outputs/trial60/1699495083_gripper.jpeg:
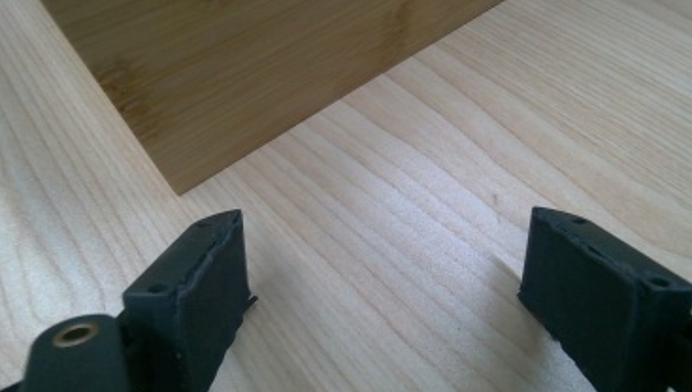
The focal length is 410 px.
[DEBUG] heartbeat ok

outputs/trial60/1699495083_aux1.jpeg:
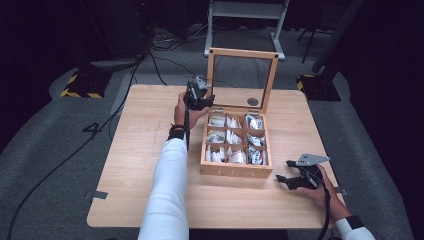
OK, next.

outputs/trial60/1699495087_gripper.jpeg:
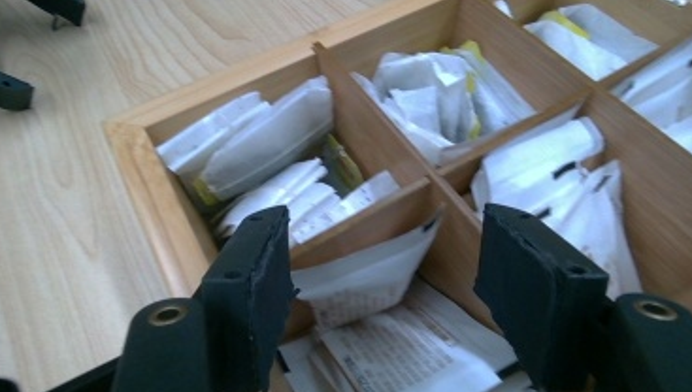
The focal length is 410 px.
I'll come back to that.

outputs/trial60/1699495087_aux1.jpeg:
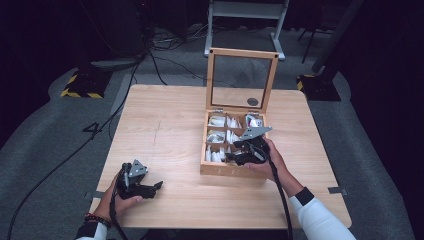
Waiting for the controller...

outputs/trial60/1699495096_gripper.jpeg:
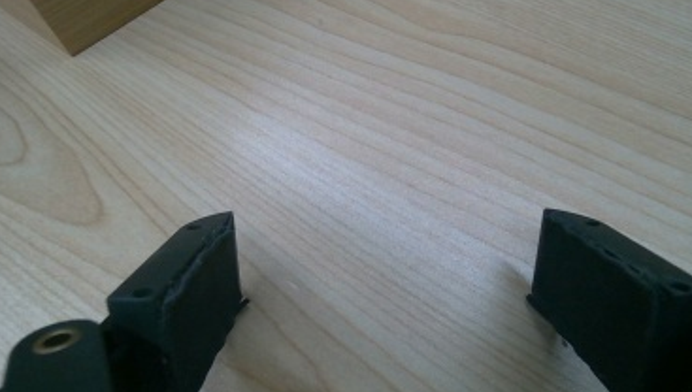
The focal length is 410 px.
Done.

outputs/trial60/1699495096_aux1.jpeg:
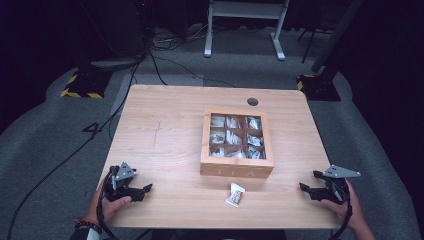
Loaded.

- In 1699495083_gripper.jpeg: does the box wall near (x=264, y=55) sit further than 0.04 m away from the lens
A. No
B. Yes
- B
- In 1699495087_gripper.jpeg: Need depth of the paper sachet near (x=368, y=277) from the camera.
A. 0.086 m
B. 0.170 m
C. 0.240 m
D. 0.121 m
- D
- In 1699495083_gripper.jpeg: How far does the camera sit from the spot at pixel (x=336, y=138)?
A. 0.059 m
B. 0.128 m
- B
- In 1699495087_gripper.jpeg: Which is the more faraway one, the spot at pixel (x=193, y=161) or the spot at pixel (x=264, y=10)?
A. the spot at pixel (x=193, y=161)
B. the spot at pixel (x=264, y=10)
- B
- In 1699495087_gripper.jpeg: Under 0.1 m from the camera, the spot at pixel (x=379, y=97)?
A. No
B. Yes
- A
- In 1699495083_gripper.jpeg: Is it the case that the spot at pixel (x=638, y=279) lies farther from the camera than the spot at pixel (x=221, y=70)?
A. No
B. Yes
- A
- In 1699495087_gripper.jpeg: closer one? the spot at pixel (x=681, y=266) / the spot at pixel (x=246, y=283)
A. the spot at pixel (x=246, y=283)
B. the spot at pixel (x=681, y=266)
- A
